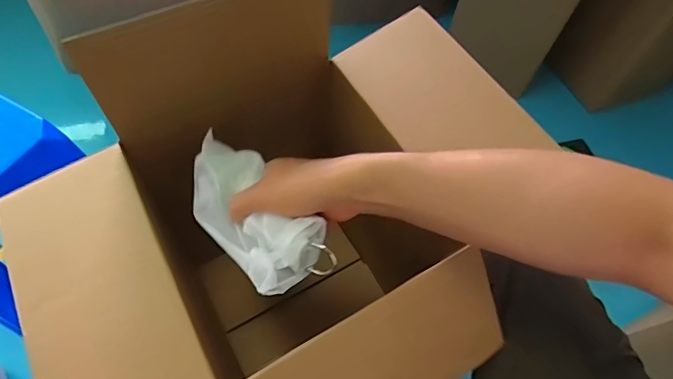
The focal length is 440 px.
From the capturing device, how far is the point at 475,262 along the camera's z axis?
44.5 centimetres

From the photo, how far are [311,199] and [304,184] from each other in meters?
0.01

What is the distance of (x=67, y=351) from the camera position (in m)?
0.39

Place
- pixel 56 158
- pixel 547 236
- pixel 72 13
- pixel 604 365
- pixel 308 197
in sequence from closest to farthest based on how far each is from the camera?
pixel 547 236, pixel 308 197, pixel 604 365, pixel 56 158, pixel 72 13

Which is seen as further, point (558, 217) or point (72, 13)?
point (72, 13)

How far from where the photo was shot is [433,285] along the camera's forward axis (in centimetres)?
44.7

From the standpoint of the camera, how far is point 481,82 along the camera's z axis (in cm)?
48.1

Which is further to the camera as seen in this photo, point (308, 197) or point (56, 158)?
point (56, 158)

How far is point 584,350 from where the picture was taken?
468 mm

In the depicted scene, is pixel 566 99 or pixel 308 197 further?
pixel 566 99

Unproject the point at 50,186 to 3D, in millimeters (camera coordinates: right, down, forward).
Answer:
(-304, -3, 467)

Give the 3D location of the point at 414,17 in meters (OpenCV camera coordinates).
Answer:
(0.097, -0.216, 0.553)

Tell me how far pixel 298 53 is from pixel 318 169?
0.25m

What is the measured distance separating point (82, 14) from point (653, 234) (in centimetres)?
136.3

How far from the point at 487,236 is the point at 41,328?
398mm

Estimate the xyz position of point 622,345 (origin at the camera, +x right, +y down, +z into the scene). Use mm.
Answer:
(315, 172, 484)

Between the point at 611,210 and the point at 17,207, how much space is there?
539 mm

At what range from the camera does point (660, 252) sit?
11.56 inches

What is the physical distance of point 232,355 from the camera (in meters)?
0.73

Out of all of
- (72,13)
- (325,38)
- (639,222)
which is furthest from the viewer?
(72,13)

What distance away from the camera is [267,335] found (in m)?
0.76

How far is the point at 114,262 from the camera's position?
17.49 inches

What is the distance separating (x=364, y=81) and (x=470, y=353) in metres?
0.33
